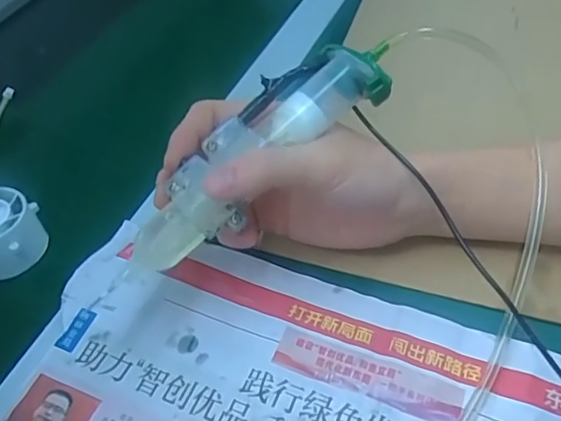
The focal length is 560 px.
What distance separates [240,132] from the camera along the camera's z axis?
0.954 feet

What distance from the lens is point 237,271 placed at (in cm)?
34.2

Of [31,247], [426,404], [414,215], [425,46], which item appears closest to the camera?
[426,404]

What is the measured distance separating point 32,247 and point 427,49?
29.39 inches

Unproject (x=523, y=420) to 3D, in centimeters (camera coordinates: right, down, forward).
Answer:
(11.9, 10.3, 27.4)

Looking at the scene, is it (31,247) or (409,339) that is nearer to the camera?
(409,339)

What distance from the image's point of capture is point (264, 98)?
0.294 metres

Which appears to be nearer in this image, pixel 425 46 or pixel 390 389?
pixel 390 389

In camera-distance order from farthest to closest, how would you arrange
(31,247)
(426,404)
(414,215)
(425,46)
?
1. (425,46)
2. (31,247)
3. (414,215)
4. (426,404)

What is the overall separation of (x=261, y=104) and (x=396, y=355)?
152 millimetres

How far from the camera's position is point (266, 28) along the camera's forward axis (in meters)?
1.627

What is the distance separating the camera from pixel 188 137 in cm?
29.5

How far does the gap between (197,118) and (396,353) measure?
166 mm

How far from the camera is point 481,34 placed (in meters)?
0.895

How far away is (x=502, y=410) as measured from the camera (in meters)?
0.278

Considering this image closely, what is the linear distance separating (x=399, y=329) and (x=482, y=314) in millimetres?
48

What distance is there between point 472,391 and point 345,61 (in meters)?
0.181

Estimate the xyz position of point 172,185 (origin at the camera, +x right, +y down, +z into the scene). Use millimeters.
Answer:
(-55, -13, 284)

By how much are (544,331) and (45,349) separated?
276mm

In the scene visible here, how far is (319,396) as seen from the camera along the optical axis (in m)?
0.289

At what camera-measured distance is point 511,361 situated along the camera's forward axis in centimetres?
29.5

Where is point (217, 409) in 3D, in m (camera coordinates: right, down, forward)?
(-0.032, 0.102, 0.287)
